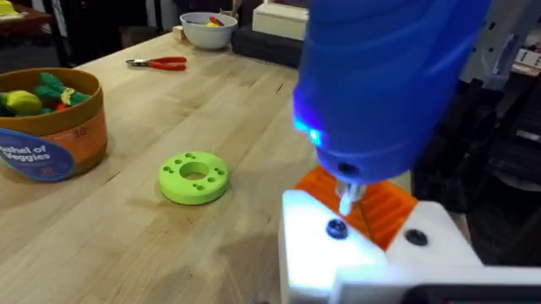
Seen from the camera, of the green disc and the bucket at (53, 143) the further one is the green disc.
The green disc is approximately 83mm in width.
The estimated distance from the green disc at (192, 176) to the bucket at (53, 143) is 160mm.
